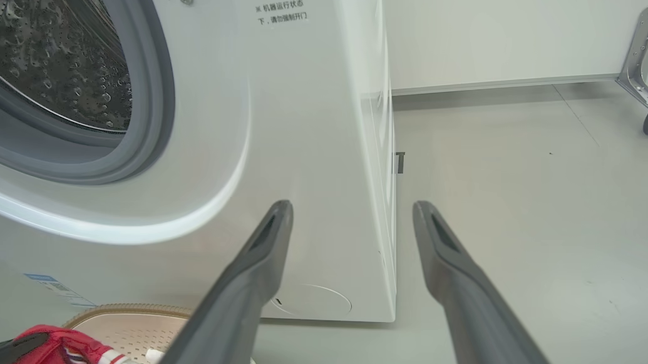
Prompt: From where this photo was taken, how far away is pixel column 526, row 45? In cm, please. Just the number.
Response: 71.0

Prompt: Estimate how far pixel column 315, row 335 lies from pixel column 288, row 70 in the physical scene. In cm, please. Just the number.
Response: 39.9

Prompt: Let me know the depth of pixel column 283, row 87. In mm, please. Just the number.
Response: 211

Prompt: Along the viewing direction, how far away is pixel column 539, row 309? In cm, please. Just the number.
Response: 40.5

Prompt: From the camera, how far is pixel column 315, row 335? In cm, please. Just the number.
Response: 45.7

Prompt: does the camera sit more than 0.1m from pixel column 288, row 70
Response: yes

